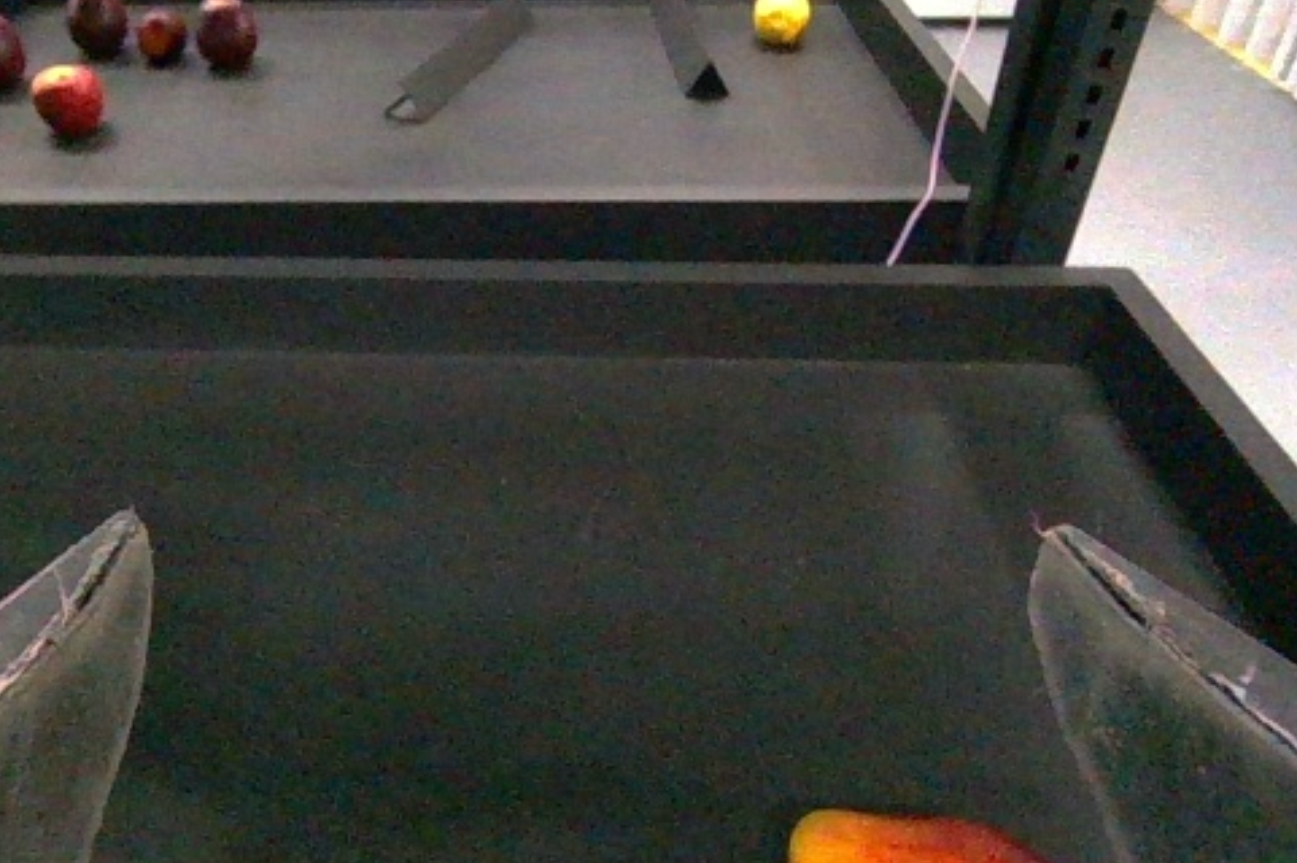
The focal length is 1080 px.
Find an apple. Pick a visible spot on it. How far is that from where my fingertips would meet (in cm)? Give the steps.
Where the fingertips would meet: pixel (585, 561), depth ≈ 10.0 cm
Apple: pixel (66, 93), depth ≈ 115.7 cm
Ahead = object depth - fingertip depth = 115.7 - 10.0 = 105.7 cm
Right of the fingertips ≈ -47.9 cm
Down from the fingertips ≈ -26.8 cm
Distance = √(ahead² + right² + down²) = √(105.7² + (-47.9)² + (-26.8)²) = 119.1 cm
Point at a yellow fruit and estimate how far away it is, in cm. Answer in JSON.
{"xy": [786, 9], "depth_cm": 133.3}
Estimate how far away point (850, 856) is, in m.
0.450
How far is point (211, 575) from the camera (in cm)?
63.3
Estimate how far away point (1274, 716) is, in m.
0.073
